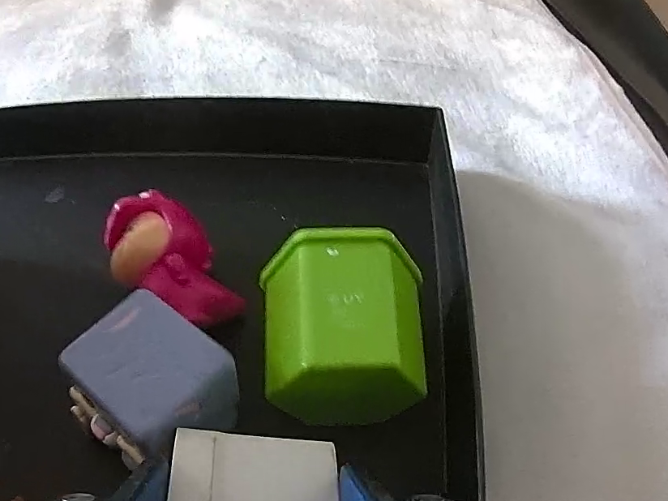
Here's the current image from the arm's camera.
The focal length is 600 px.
Pushing the pink figurine at 159,244 from its right side in the image, would it travel toward the middle or the edge of the photo? Return JSON. Answer: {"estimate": "the edge"}
If the pink figurine at 159,244 should be pushed toward the green block at 344,331, do the fingers go on its right or left side in the camera image? Return JSON. Answer: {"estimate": "left"}
